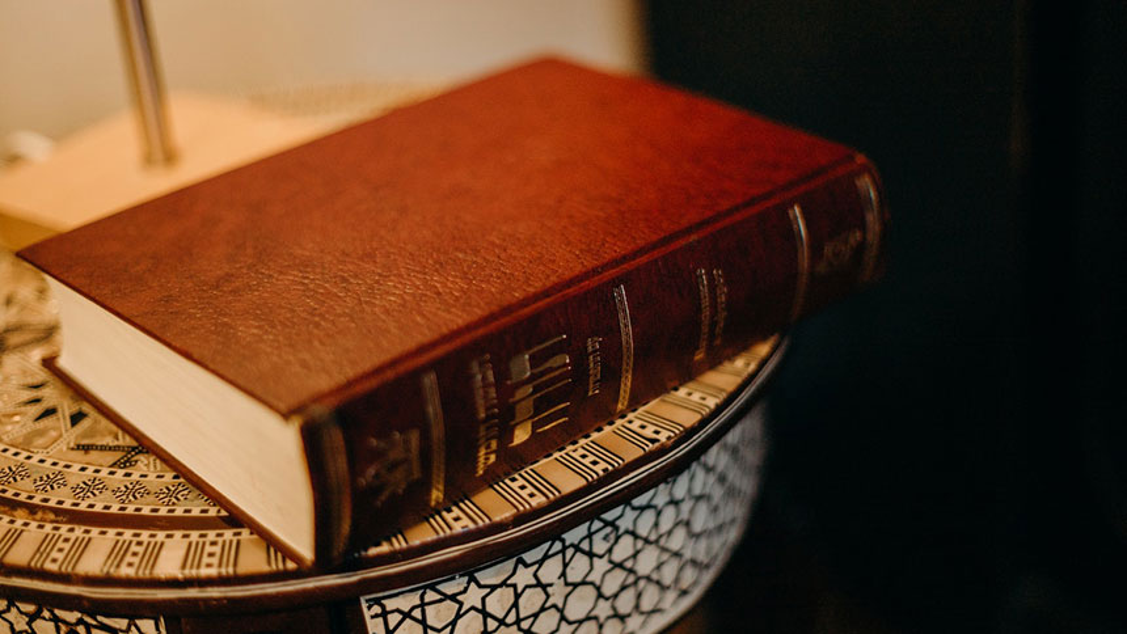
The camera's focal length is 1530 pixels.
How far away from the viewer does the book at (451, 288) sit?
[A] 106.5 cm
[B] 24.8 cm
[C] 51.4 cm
C
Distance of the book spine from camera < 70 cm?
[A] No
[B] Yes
B
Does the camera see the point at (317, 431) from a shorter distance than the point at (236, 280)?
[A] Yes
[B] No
A
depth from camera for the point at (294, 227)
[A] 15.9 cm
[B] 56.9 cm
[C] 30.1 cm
B
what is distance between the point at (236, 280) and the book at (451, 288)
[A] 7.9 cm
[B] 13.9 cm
A
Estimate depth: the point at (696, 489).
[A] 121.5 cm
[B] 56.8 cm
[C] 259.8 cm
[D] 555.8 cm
B
